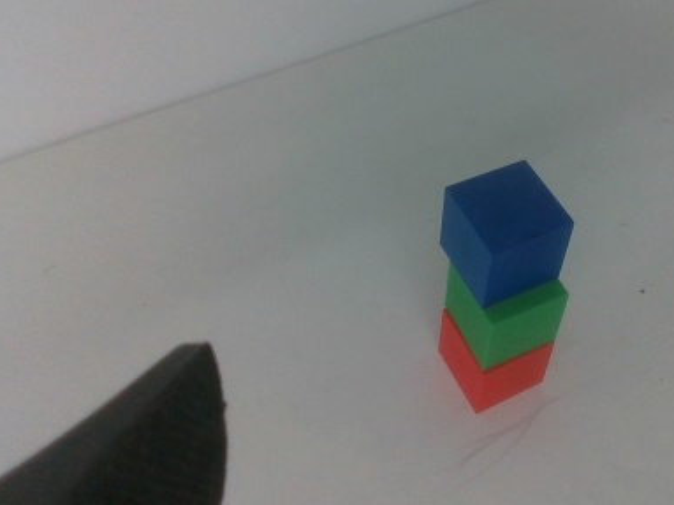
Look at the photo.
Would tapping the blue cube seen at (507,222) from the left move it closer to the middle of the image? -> No.
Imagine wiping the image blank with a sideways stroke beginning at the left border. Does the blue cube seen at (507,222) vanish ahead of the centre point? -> No.
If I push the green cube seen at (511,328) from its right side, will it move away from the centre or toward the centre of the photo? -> Toward the centre.
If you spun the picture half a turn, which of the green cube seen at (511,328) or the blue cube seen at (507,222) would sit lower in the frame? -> The blue cube.
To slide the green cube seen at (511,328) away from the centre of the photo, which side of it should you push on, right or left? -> Left.
